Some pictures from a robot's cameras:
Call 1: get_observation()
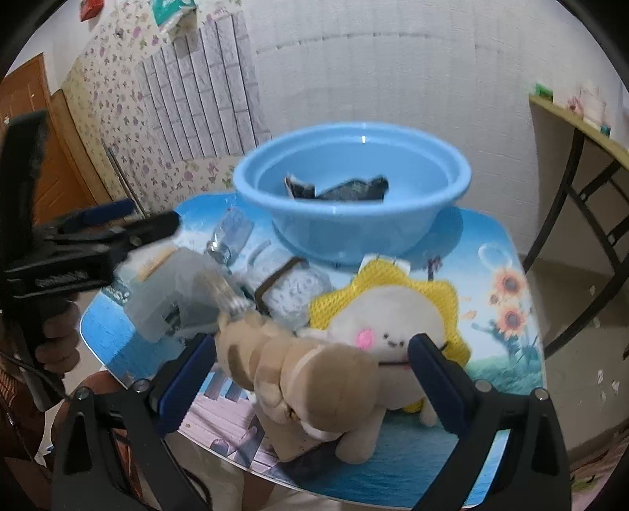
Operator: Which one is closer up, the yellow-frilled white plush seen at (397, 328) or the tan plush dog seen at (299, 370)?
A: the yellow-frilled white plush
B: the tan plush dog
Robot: B: the tan plush dog
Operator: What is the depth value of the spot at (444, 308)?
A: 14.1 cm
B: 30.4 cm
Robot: A: 14.1 cm
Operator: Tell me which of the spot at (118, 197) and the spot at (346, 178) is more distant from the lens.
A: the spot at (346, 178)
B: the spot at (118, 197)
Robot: B: the spot at (118, 197)
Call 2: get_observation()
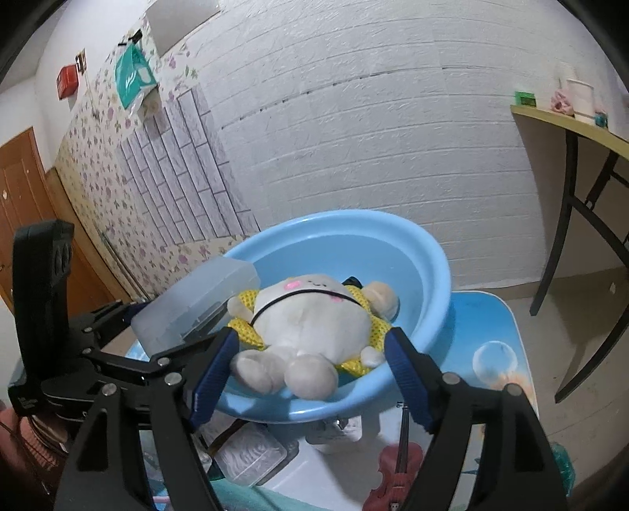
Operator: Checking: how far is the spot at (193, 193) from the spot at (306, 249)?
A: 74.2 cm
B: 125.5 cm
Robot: A: 74.2 cm
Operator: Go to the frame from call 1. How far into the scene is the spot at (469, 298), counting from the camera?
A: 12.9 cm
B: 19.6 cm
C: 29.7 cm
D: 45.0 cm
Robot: B: 19.6 cm
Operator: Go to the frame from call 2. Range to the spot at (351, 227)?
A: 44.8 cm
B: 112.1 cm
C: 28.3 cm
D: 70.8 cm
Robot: C: 28.3 cm
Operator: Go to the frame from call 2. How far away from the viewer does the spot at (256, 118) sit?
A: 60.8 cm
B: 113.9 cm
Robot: A: 60.8 cm
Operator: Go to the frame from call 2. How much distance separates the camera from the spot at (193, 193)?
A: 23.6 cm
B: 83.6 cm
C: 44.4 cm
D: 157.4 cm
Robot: B: 83.6 cm
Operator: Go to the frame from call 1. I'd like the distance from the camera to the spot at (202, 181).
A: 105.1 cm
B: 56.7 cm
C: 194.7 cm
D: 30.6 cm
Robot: A: 105.1 cm
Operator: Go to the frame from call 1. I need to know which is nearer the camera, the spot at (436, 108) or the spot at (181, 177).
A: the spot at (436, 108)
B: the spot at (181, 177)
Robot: A: the spot at (436, 108)
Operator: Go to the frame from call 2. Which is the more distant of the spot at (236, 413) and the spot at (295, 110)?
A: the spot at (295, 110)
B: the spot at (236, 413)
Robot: A: the spot at (295, 110)
